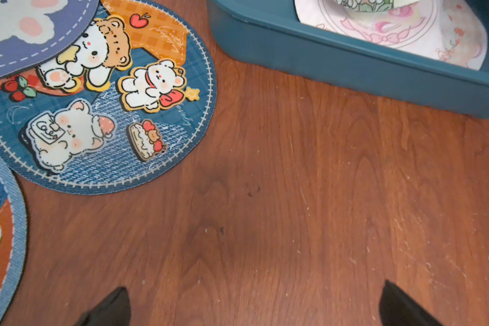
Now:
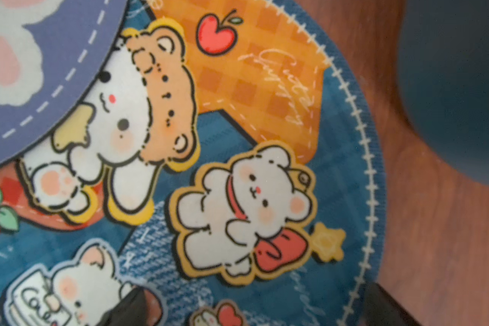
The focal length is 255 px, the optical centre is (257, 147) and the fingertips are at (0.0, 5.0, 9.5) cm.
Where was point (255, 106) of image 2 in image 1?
[157, 46]
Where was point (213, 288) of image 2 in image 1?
[140, 114]
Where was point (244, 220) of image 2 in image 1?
[154, 87]
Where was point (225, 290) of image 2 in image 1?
[145, 115]
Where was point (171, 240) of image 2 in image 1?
[119, 96]
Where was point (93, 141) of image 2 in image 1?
[78, 59]
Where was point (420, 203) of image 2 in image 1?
[231, 80]
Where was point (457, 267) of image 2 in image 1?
[249, 102]
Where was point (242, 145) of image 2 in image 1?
[152, 60]
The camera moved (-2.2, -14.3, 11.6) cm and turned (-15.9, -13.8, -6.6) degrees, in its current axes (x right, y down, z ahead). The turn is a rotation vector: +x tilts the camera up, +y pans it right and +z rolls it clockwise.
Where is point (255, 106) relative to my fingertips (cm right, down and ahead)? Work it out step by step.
In image 1: (157, 46)
Lens distortion: small, but non-square pixels can throw off triangulation
Estimated depth ≈ 9.9 cm
Right of the camera = (x - centre x) * depth / focal length = (255 - 257) * 9.9 / 255 = -0.1 cm
Down from the camera = (y - centre y) * depth / focal length = (106 - 147) * 9.9 / 255 = -1.6 cm
Offset = (right, down, depth) - fingertips = (-0.1, -1.6, 9.9) - (0.0, 5.0, 9.5) = (-0.1, -6.6, 0.4) cm
Between the fingers? no
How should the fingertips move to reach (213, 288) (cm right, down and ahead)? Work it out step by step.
In image 1: (140, 114)
Lens distortion: small
Corrected for the turn = (140, 114) rotated by (15.9, 13.8, 6.6) degrees = (211, 33)
Parallax in y = 33 - 288 = -255 px
Pixels from centre = 33 - 147 = -114 px
Depth = (focal length * move down - pixels from centre * move ahead) / parallax = (255 * (-14.3) - (-114) * 11.6) / (-255) = (-3646.5 - (-1322.4)) / (-255) = -2324.1 / (-255) = 9.1 cm
Right of the camera ≈ -1.6 cm
Down from the camera ≈ 4.7 cm
Offset = (right, down, depth) - fingertips = (-1.6, 4.7, 9.1) - (0.0, 5.0, 9.5) = (-1.6, -0.3, -0.4) cm
Between the fingers? yes
